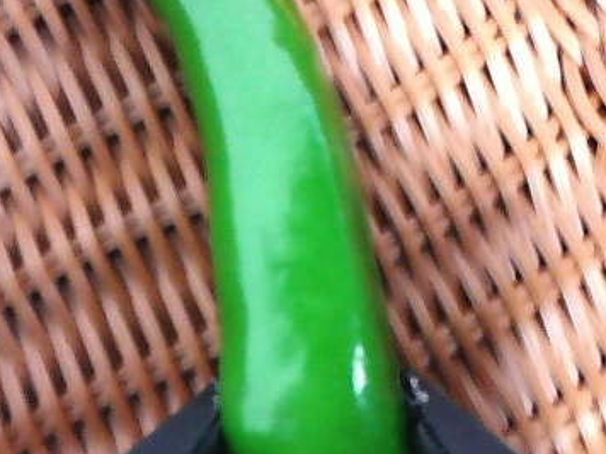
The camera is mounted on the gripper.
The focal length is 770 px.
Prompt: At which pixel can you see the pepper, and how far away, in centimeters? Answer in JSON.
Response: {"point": [281, 259], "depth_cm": 10.8}

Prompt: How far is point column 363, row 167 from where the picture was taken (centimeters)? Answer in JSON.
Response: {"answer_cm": 14.6}

